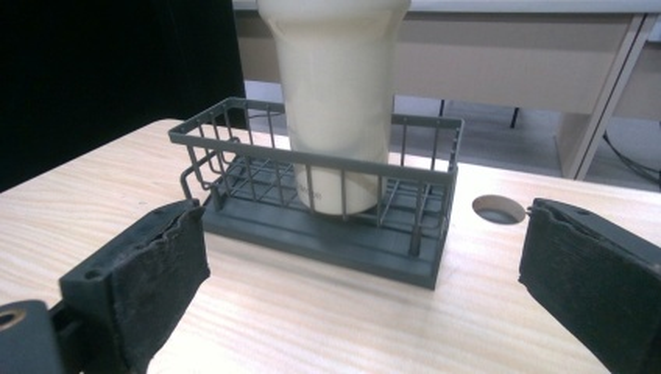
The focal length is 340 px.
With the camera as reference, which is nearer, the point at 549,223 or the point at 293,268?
the point at 549,223

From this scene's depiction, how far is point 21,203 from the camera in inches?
15.26

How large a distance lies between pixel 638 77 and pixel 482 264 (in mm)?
1426

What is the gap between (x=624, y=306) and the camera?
0.210 ft

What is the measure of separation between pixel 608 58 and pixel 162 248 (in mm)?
1620

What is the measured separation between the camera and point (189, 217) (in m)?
0.08

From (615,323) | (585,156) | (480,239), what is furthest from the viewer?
(585,156)

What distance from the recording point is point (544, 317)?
240mm

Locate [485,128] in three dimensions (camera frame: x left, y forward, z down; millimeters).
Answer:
(-948, 2057, -354)

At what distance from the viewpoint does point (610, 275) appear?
0.07 meters

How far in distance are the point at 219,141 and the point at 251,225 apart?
0.09m

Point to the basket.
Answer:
[236,141]

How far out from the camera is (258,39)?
167.1 cm

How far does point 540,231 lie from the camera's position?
8.3 centimetres

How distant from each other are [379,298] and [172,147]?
1.269ft

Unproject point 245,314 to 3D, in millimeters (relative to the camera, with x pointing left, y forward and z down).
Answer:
(63, 253, 95)

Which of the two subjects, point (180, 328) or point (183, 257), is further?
point (180, 328)

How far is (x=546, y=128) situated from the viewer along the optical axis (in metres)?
2.02
